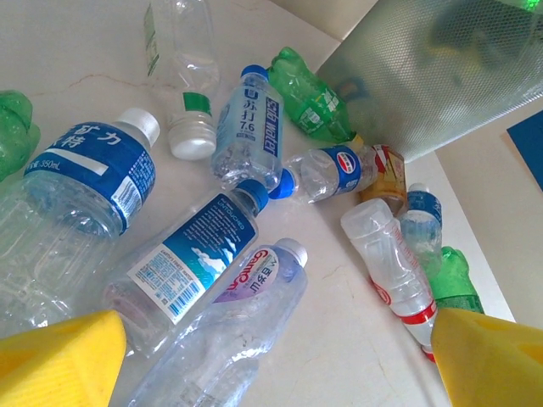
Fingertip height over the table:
16 cm
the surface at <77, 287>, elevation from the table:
5 cm
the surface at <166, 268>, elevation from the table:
5 cm
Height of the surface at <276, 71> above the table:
4 cm
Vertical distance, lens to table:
24 cm
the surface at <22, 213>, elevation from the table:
5 cm
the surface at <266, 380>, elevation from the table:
0 cm
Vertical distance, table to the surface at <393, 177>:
5 cm
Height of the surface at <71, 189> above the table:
6 cm
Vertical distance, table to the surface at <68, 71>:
0 cm
